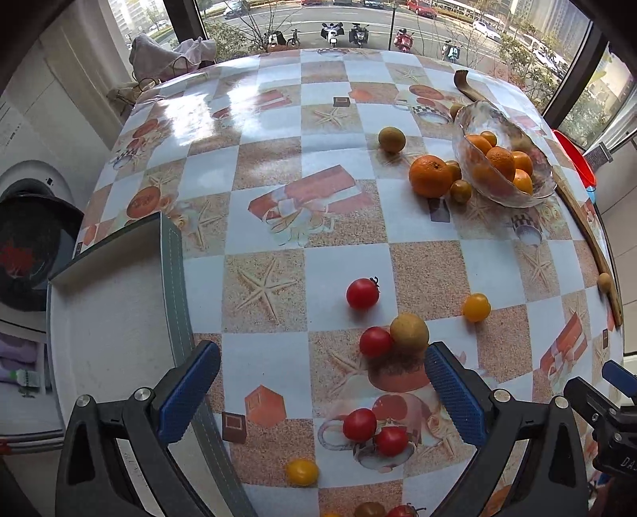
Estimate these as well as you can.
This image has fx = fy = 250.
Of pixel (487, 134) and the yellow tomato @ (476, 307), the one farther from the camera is pixel (487, 134).
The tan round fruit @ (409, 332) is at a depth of 0.15 meters.
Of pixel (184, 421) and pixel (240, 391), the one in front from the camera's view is pixel (184, 421).
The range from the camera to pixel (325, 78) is 0.27 meters.
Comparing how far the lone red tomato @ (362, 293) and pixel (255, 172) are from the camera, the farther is pixel (255, 172).
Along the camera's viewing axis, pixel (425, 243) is 0.19 meters out.
